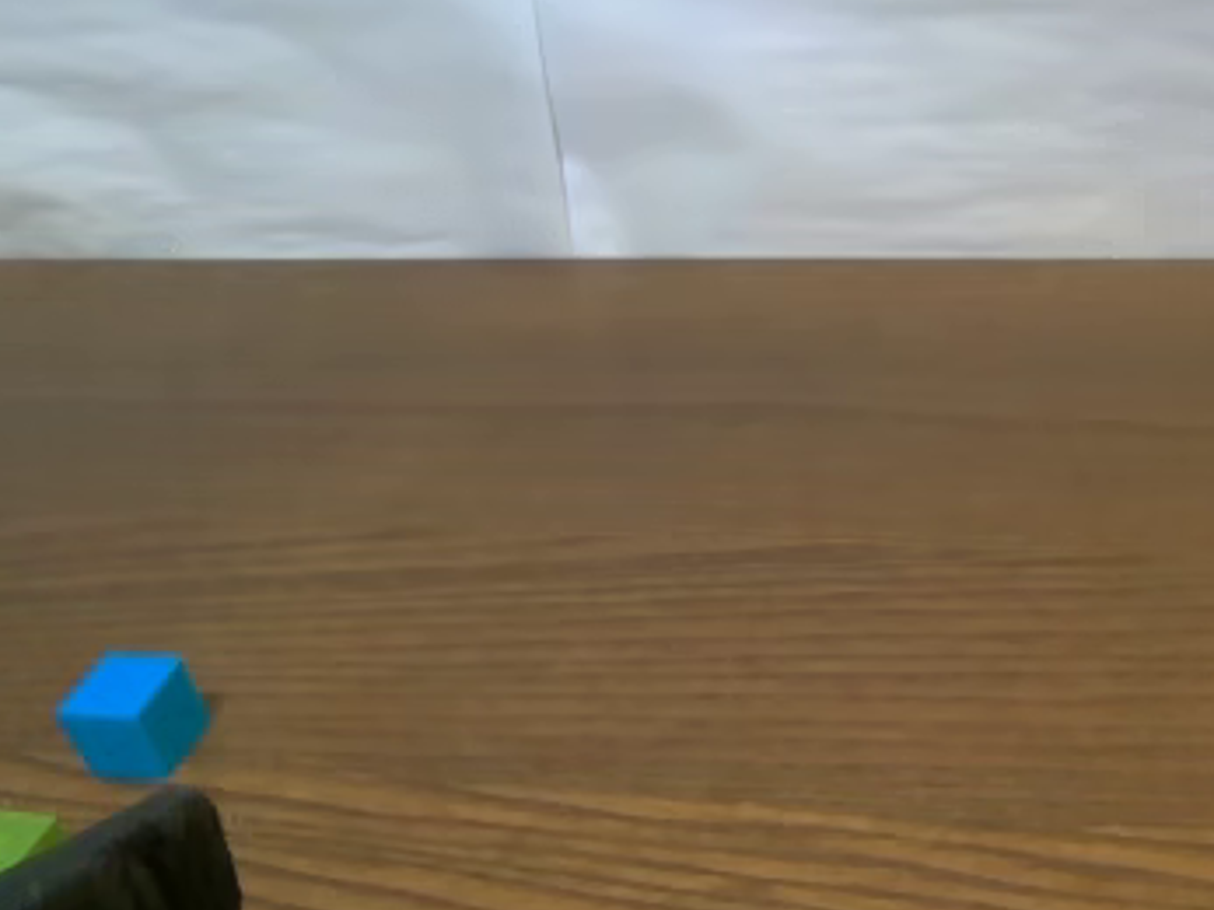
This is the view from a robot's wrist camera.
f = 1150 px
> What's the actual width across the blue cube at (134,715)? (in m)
It measures about 0.039 m.
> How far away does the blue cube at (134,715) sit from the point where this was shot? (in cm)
33.1 cm.
